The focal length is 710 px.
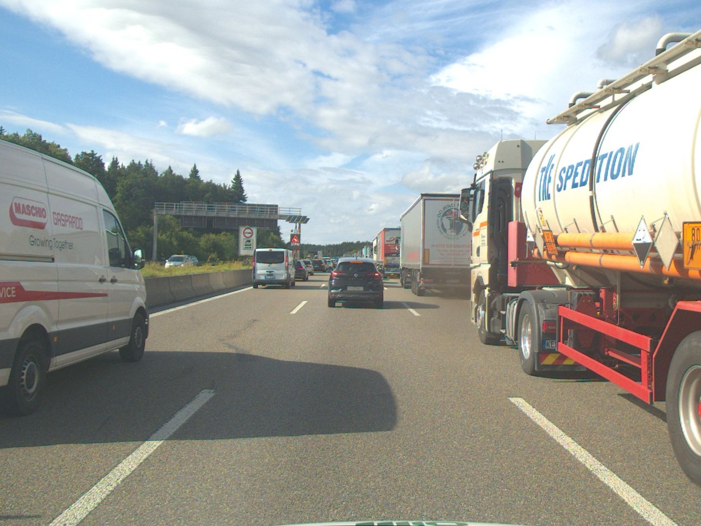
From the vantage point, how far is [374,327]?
52.5 feet

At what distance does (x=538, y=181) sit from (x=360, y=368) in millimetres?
3517

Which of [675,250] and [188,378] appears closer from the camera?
[675,250]

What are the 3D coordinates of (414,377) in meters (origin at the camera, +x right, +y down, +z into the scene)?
(0.84, 1.42, 9.20)

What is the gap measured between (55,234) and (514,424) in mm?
5088

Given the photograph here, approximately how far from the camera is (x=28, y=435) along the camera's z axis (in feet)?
20.2

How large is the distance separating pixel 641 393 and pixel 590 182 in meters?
2.78

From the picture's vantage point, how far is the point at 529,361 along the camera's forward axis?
31.2 ft

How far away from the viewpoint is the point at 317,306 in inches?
915

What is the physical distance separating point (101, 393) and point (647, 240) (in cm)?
596

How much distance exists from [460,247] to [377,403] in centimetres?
2081

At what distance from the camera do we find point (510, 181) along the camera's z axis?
12525 millimetres

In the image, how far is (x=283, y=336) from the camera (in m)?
14.0

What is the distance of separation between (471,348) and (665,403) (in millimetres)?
7027

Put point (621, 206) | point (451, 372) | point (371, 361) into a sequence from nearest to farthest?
point (621, 206)
point (451, 372)
point (371, 361)

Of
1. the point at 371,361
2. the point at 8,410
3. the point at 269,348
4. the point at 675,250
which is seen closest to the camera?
the point at 675,250

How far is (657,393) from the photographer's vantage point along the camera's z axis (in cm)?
551

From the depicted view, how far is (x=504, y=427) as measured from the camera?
21.5ft

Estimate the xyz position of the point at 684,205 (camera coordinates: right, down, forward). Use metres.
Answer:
(2.68, -0.44, 5.58)

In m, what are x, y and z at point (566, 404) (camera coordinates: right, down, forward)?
(2.44, 1.52, 7.93)

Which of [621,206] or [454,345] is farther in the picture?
[454,345]

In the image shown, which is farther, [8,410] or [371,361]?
[371,361]

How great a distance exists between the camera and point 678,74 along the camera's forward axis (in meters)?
6.66
